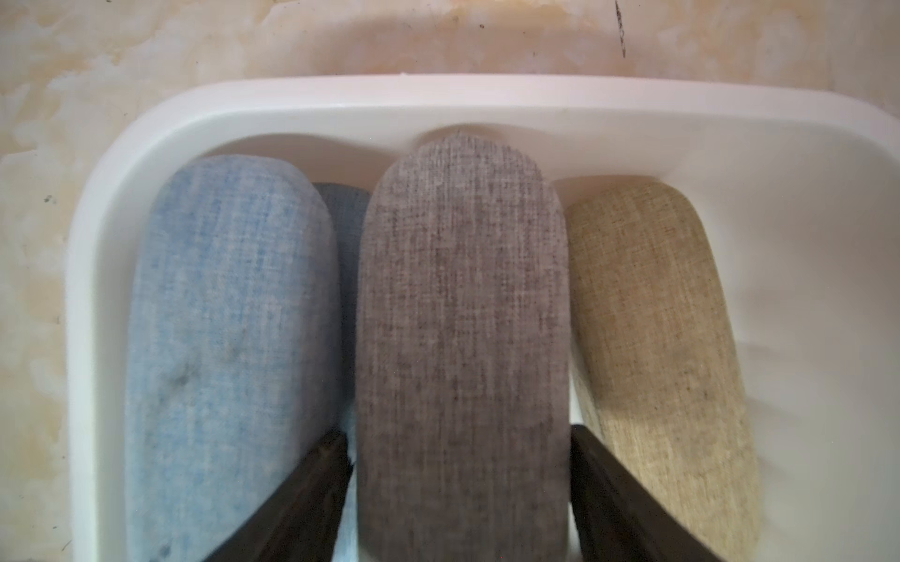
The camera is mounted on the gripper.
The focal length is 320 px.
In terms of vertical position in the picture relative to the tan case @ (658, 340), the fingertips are further down.
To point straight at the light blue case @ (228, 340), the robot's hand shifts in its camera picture up.
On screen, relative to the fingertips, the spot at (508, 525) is lower.
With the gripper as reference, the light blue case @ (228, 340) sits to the left.
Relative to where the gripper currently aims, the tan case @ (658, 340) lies 78 mm to the right and 14 mm up.
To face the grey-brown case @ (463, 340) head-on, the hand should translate 3 mm to the right and 38 mm up.
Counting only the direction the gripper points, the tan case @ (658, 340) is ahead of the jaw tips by 36 mm.
